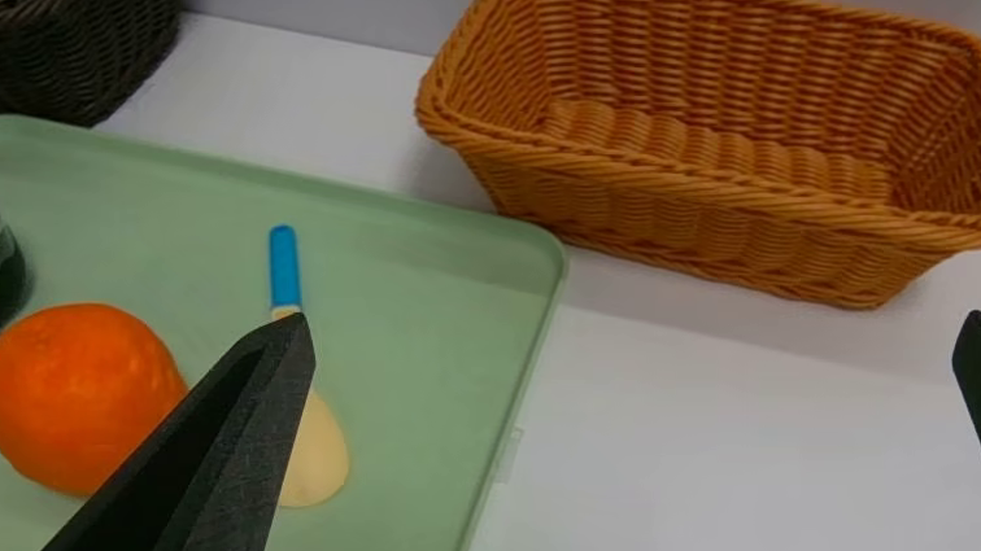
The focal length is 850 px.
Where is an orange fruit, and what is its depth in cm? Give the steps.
Position in the image: (81, 385)
Endpoints: (6, 456), (137, 318)
Size in the image = sqrt((137 - 6)**2 + (456 - 318)**2) = 190 px
Actual size ~ 7.0 cm
Distance from the camera = focal length * actual size / size in the image = 850 * 7.0 / 190 = 31.3 cm
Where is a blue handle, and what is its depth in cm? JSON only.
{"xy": [283, 239], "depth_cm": 45.0}
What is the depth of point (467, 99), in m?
0.445
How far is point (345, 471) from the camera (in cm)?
36.9
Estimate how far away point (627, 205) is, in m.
0.424
